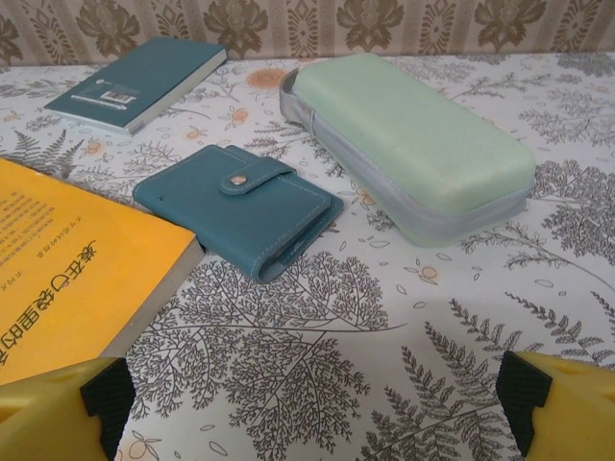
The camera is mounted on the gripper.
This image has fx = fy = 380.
To line up with the yellow book at (92,264), the gripper should sidestep left.
The dark blue booklet at (118,100) is out of line with the gripper, and to fix that it must be moved in the image to the right.
Pushing the yellow book at (92,264) to the dark blue booklet at (118,100) moves it, in depth from the camera, farther
